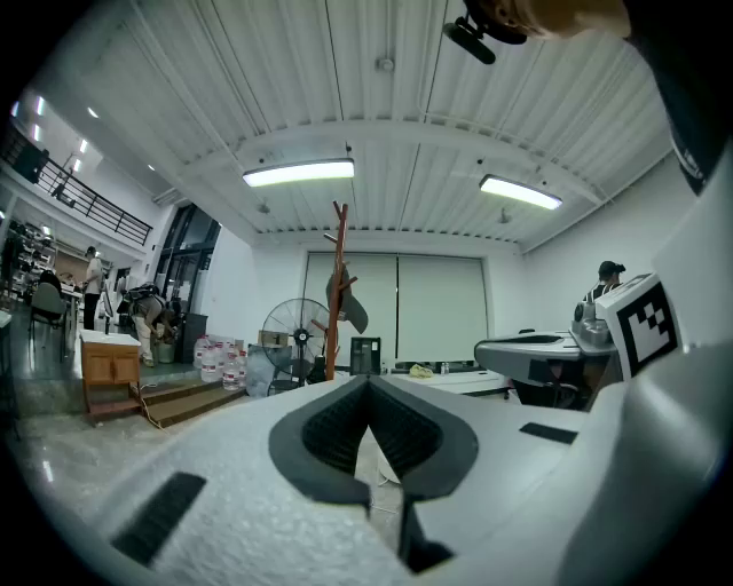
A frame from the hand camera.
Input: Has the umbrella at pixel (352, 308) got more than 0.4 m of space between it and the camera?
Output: yes
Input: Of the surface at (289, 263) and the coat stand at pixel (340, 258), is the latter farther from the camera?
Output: no
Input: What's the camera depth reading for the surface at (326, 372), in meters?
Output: 0.60 m
